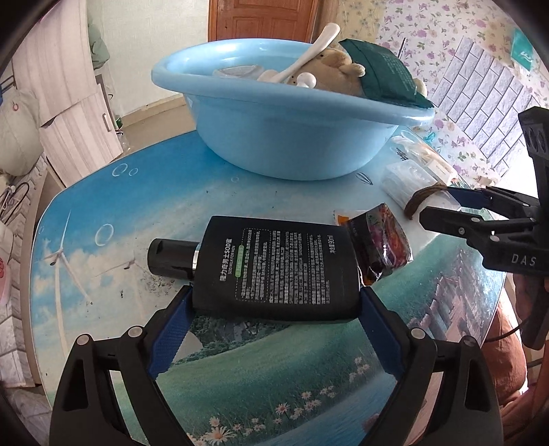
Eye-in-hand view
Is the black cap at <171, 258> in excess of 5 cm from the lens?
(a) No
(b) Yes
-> (b)
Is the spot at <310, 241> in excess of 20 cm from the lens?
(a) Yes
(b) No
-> (b)
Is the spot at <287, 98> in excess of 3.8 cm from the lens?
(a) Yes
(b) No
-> (a)
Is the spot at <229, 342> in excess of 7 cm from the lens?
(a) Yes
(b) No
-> (a)
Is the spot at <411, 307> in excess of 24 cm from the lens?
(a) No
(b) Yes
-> (a)
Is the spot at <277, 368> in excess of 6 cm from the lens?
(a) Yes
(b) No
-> (a)
